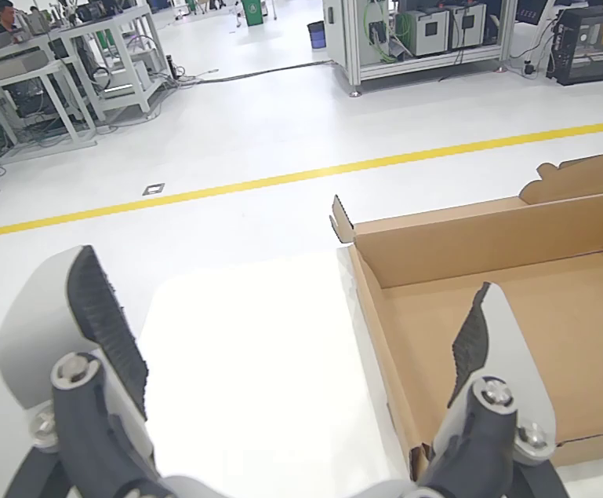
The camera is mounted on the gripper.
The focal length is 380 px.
the point at 277,489 depth:
0.27 metres
measured depth of the point at 321,193:
1.95 metres
the point at 553,327/the point at 421,155 closer to camera:
The point at 553,327
depth of the point at 413,245:
0.40 metres
farther item, the point at 66,42 vs the point at 33,247:
The point at 66,42
the point at 277,489 ↔ the point at 33,247 distance:
2.21 metres
